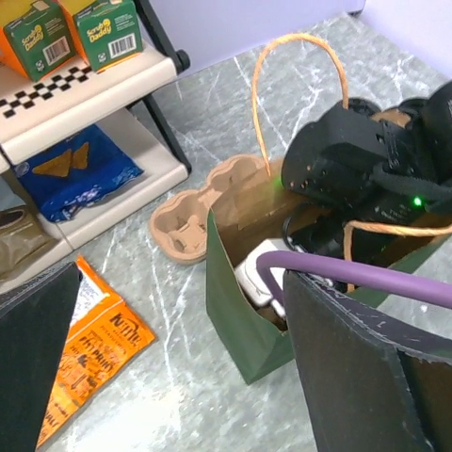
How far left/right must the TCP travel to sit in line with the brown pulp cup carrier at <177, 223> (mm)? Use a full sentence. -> The left/right displacement of the brown pulp cup carrier at <177, 223> relative to the tool tip is 23 mm left.
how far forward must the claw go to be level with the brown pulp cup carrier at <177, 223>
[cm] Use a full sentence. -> Depth-wise, along the approach, the brown pulp cup carrier at <177, 223> lies in front of the fingers by 29.0 cm.
